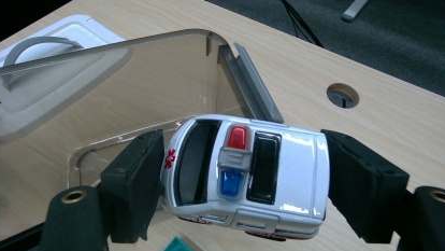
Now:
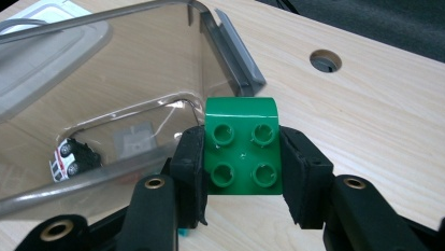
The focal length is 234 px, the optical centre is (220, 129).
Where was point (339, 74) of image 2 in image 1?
[356, 111]
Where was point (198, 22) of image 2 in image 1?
[216, 53]
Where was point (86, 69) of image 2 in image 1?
[101, 91]
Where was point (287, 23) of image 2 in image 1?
[304, 53]
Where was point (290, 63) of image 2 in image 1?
[306, 94]
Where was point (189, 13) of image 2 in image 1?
[208, 44]
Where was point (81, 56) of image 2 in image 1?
[97, 79]
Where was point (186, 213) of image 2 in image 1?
on the gripper
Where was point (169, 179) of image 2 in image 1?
on the gripper
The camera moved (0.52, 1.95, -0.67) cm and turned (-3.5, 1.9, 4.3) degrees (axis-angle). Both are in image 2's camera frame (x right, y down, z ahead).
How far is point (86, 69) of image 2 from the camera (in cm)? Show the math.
Same point in image 1: (101, 91)
Lens distortion: small
Without the rotation = (101, 91) rotated by (3.5, -1.9, -4.3) degrees = (87, 85)
Disparity in y = 85 − 69 = 16 px
Pixels from centre = 85 − 129 = -44 px
Depth = (focal length × move down − pixels from centre × move ahead) ÷ disparity = (234 × 1.95 − (-44) × (-0.67)) ÷ 16 = (456.3 − 29.48) ÷ 16 = 426.82 ÷ 16 = 26.7 cm
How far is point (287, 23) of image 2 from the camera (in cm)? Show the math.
Same point in image 1: (304, 53)
Lens distortion: small
Without the rotation = (304, 53) rotated by (3.5, -1.9, -4.3) degrees = (291, 32)
Disparity in y = 32 − 23 = 9 px, too small to triangulate
Depth by eye ≈ 40.6 cm
